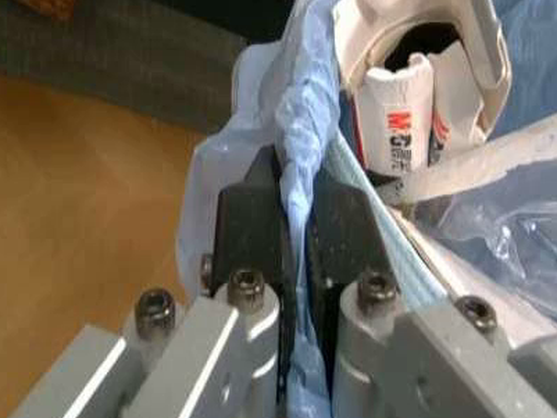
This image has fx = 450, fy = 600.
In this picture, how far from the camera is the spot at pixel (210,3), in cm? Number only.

24.0

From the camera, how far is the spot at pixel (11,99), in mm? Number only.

959

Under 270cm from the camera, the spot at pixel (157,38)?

yes

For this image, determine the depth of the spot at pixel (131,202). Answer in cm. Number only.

104.9

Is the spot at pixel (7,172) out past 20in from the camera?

yes

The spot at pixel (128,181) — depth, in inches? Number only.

41.9

